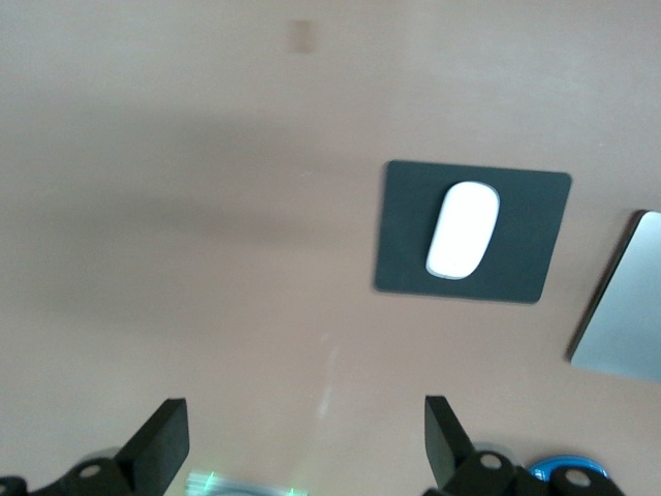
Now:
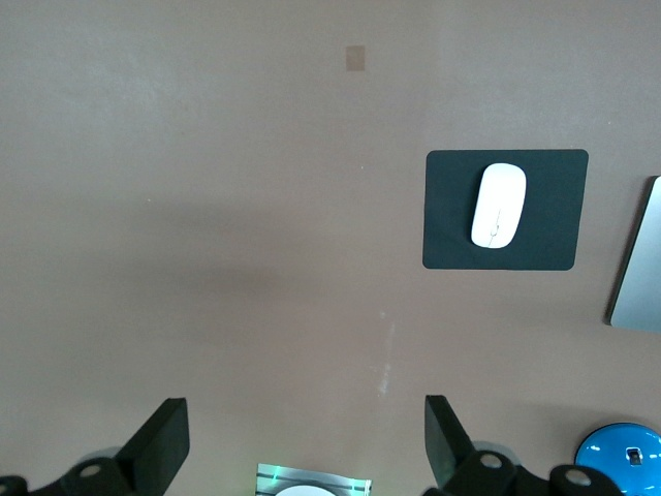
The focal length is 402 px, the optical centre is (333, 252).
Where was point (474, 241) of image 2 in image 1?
[432, 267]
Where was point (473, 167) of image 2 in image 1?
[439, 183]
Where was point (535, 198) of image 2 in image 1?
[506, 224]
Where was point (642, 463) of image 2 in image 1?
out of view
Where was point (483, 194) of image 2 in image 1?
[446, 217]
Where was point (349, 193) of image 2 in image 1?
[291, 202]
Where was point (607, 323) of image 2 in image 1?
[567, 361]
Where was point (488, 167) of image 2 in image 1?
[455, 185]
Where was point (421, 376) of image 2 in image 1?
[365, 400]
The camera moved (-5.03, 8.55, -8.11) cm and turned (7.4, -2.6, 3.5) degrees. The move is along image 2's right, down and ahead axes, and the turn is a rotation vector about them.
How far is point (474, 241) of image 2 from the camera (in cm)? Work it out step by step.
Match in image 1: (432, 267)
Lens distortion: small
With the camera's turn undone = (432, 267) rotated by (-7.4, 2.6, -3.5) degrees = (455, 313)
Parallax in y = 313 - 241 = 72 px
Pixels from centre = 313 - 252 = 61 px
Depth = (focal length · move down - pixels from centre · move ahead) / parallax = (402 · 8.55 - 61 · (-8.11)) / 72 = (3437.1 - (-494.71)) / 72 = 3931.81 / 72 = 54.6 cm
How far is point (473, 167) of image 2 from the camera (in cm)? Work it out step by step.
Match in image 1: (439, 183)
Lens distortion: small
With the camera's turn undone = (439, 183) rotated by (-7.4, 2.6, -3.5) degrees = (454, 228)
Parallax in y = 228 - 167 = 61 px
Pixels from centre = 228 - 252 = -24 px
Depth = (focal length · move down - pixels from centre · move ahead) / parallax = (402 · 8.55 - (-24) · (-8.11)) / 61 = (3437.1 - 194.64) / 61 = 3242.46 / 61 = 53.2 cm
